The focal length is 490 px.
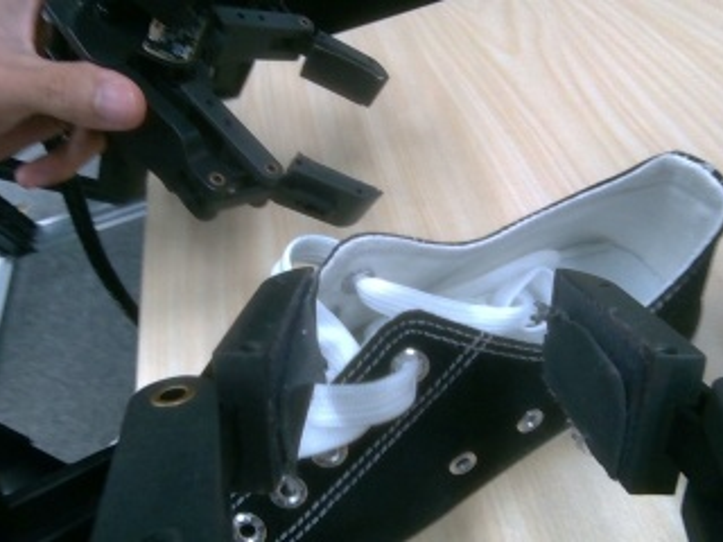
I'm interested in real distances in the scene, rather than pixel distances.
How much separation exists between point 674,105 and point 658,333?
242 millimetres

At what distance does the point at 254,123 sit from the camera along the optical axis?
12.64 inches

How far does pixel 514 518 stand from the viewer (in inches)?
6.37

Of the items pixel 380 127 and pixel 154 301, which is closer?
pixel 154 301

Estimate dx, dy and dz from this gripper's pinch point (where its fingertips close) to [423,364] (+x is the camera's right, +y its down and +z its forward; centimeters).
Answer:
(0.0, 1.7, 0.8)

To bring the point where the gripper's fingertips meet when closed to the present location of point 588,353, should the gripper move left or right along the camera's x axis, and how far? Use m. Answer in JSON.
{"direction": "right", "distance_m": 0.024}

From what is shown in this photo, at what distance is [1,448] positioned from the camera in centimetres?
38.7

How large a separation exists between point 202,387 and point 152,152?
0.459ft

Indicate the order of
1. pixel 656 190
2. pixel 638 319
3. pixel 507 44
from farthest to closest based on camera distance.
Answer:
pixel 507 44
pixel 656 190
pixel 638 319

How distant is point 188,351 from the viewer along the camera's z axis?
0.229m

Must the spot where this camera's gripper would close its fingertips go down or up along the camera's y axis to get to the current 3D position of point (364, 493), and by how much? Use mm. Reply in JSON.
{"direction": "down", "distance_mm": 52}

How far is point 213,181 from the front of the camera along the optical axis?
0.180 meters

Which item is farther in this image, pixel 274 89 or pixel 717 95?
pixel 274 89

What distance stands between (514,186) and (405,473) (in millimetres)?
168

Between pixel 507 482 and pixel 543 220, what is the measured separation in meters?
0.091

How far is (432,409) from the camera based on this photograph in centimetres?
12.4

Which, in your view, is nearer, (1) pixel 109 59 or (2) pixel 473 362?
(2) pixel 473 362

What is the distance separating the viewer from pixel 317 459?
12.4 cm

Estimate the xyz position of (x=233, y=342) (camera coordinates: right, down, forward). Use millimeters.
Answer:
(-18, 10, 72)

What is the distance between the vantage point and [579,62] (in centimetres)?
28.8

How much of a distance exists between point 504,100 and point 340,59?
0.104m

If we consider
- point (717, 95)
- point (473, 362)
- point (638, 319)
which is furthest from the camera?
point (717, 95)

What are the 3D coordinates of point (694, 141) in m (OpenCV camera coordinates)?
(0.169, -0.066, 0.238)

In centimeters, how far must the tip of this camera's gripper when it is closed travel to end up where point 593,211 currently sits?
8.1

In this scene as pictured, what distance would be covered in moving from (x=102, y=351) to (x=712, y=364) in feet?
3.544

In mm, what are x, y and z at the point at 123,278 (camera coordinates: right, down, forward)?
(-527, 18, 1115)

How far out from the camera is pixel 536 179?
0.249 metres
